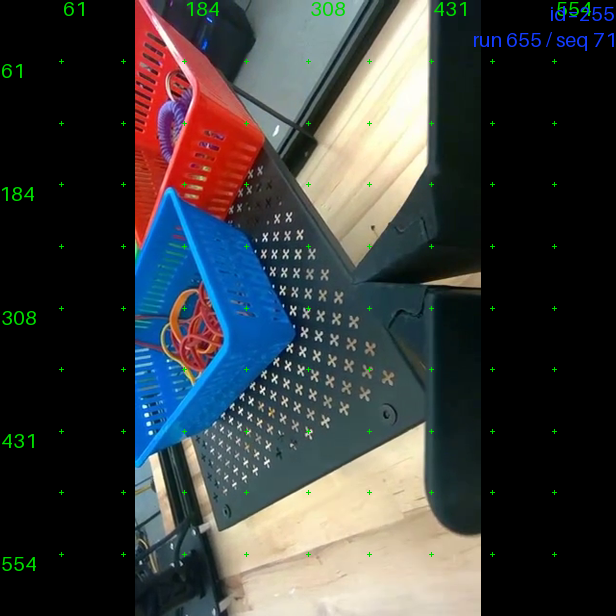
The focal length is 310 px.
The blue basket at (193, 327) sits nine inches from the camera.
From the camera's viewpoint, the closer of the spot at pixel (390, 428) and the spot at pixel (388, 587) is the spot at pixel (390, 428).
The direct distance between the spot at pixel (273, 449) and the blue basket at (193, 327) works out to four inches.
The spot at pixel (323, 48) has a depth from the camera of fifty-six inches.
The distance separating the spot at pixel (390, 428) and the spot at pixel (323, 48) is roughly seventy-one inches.
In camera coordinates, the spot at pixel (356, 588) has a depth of twelve inches.
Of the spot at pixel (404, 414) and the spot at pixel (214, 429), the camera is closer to the spot at pixel (404, 414).
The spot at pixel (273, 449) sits eight inches from the camera.
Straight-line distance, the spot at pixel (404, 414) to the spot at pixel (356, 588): twelve inches.
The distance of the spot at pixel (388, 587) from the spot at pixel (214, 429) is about nine inches.
